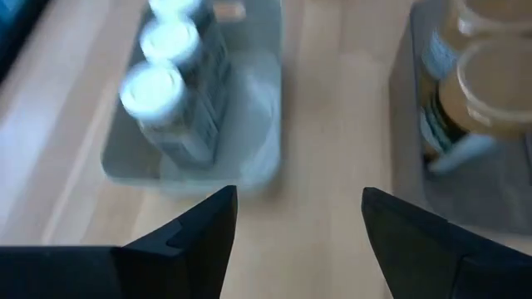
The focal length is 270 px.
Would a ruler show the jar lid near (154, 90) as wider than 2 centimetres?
Yes.
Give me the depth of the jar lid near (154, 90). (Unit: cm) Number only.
18.7
